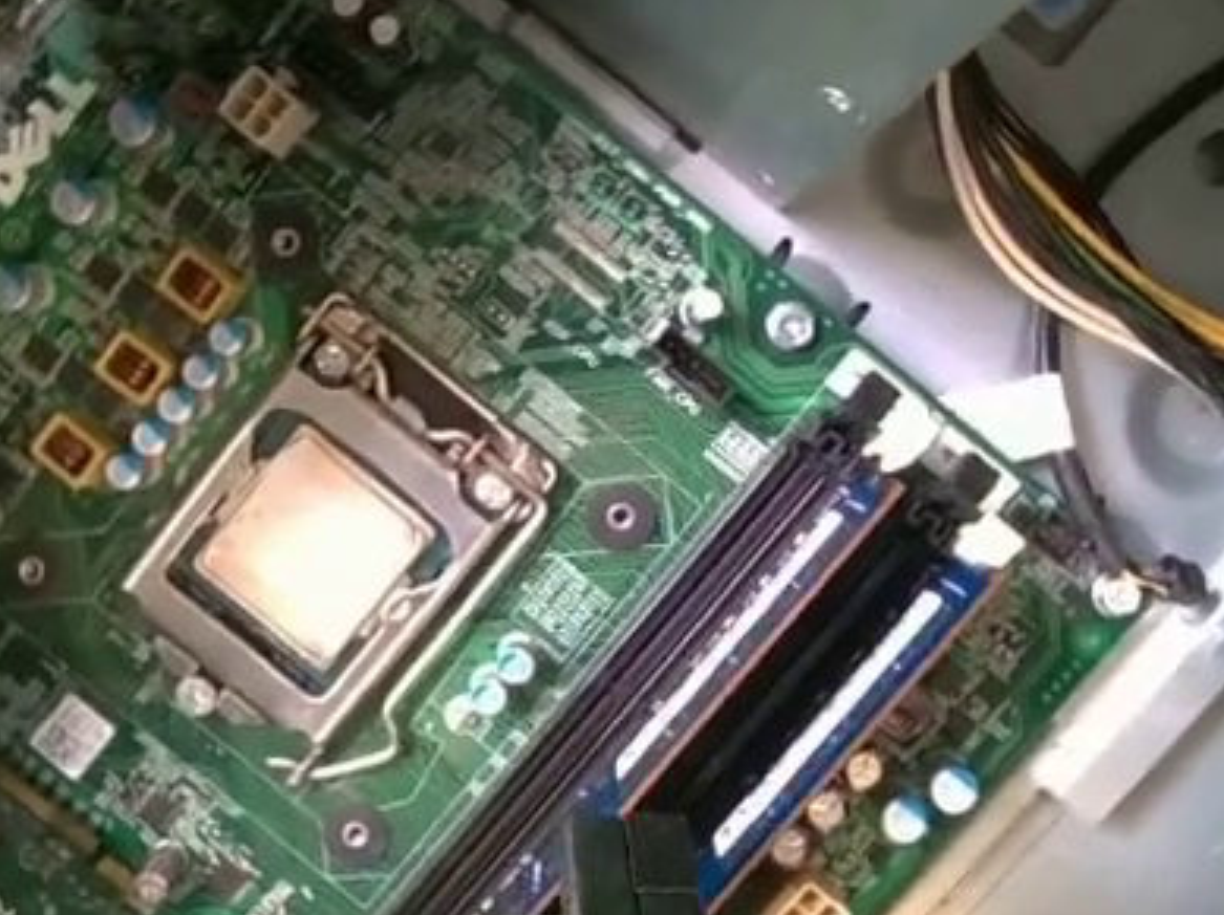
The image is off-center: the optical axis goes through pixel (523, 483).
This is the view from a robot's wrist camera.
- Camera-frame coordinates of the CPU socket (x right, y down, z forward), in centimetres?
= (-2.6, 0.3, 21.4)
